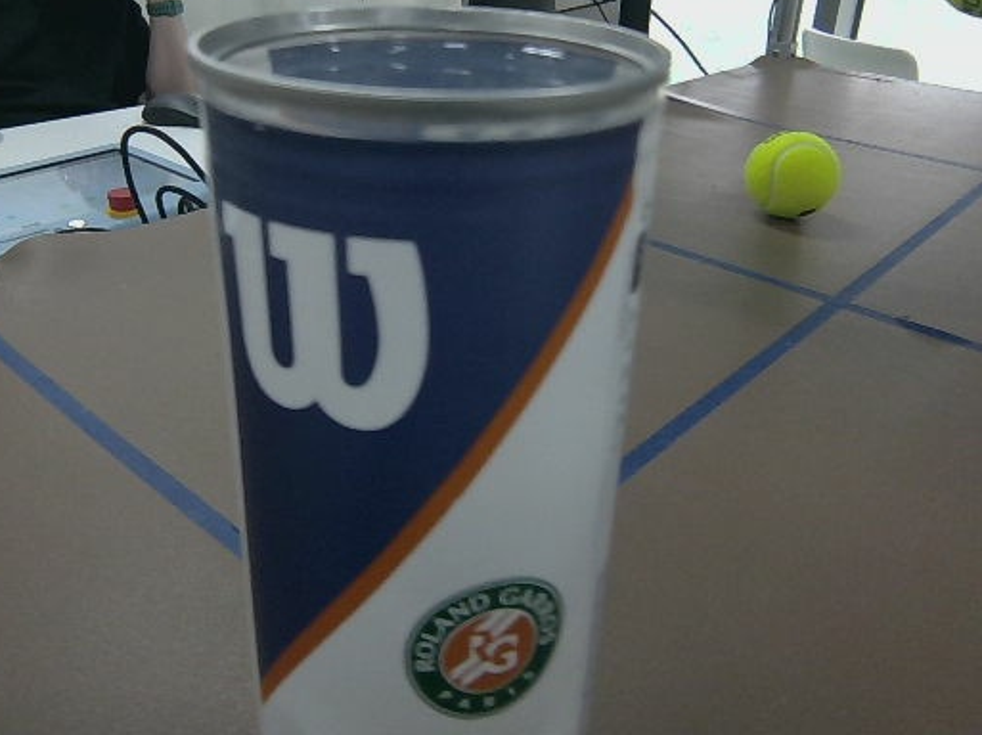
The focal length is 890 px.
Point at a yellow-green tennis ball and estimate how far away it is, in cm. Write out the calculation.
Location: (791, 171)
Opposite edges: (793, 133), (793, 217)
Apparent size = 217 - 133 = 84 px
Real size ≈ 6.3 cm
Depth = focal length · real size / apparent size = 890 · 6.3 / 84 = 66.8 cm
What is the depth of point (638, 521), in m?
0.36
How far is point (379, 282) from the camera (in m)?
0.12
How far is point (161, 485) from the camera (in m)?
0.37
